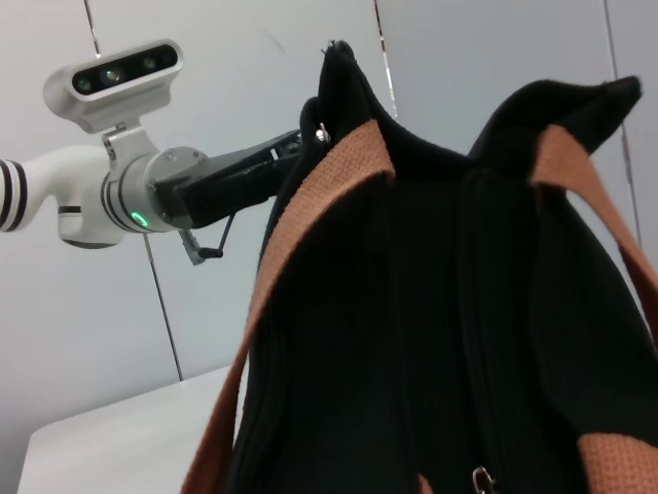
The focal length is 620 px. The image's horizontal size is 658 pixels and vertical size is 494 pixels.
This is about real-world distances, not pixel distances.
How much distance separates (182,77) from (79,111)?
36.3 cm

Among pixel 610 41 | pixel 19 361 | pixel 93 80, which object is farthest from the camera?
pixel 19 361

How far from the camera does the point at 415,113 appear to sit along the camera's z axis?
87.4 centimetres

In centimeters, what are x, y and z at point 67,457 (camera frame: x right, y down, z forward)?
(-29.6, 23.0, 69.2)

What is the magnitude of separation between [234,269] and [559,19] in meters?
0.511

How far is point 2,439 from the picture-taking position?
2.597ft

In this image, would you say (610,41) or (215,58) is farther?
(215,58)

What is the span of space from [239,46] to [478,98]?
1.065ft

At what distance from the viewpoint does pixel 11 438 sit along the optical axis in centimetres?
79.6

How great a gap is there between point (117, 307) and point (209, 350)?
13.8cm

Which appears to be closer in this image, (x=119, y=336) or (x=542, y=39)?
(x=542, y=39)

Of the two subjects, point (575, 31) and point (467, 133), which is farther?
point (467, 133)

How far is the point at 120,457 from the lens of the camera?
0.664 meters

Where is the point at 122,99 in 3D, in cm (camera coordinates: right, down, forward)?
(-16.8, -11.8, 49.6)

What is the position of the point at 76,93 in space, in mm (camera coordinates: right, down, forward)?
(-192, -115, 465)

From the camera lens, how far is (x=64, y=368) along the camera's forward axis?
808 mm

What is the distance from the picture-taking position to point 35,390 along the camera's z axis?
800mm

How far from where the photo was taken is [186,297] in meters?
0.855

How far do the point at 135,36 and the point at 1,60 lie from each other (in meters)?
0.158

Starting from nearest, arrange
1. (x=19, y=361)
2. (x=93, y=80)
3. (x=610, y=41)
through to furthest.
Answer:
1. (x=93, y=80)
2. (x=610, y=41)
3. (x=19, y=361)

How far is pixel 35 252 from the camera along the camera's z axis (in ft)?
2.559

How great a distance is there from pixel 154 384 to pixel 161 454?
210 millimetres

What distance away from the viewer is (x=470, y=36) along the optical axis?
29.39 inches
